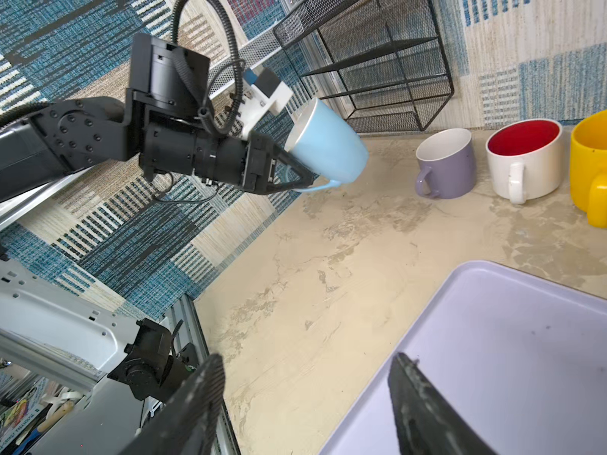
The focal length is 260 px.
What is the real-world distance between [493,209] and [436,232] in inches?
3.48

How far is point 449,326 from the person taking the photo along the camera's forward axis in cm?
31.7

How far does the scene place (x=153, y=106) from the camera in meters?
0.27

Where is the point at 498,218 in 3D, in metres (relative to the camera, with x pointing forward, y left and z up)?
(0.383, -0.295, 0.013)

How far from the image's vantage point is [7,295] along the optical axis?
1.010 ft

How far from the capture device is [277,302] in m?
0.52

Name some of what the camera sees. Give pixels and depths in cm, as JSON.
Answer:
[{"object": "mug", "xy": [327, 144], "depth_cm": 33.8}]

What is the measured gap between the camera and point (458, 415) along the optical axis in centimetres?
6.6

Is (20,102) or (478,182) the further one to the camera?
(20,102)

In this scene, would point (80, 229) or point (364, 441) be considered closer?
point (364, 441)

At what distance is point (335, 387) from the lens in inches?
13.56

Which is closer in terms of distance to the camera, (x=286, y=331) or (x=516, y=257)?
(x=516, y=257)

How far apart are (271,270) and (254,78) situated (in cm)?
39.7

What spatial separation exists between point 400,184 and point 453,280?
0.27 metres

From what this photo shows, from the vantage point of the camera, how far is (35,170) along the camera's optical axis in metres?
0.26

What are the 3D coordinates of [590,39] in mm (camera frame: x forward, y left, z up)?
(377, -433, 266)

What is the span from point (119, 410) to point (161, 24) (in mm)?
817

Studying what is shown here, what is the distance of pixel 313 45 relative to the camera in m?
0.76
